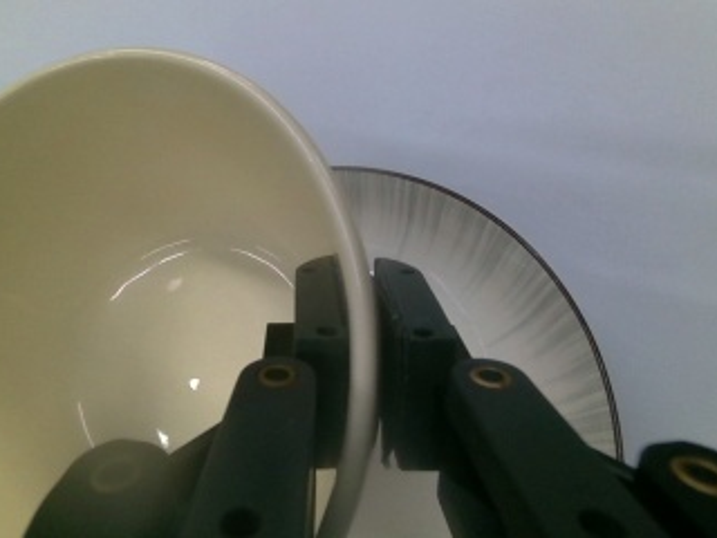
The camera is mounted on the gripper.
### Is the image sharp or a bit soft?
The image is a bit soft and grainy.

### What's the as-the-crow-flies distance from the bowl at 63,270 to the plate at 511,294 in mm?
155

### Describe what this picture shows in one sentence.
A dark gripper has its jaws on either side of the rim of a cream bowl, with a dark-edged plate partly visible beside it on a pale surface.

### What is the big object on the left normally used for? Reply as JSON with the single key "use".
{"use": "holding food"}

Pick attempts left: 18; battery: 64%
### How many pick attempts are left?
There are 18 pick attempts left.

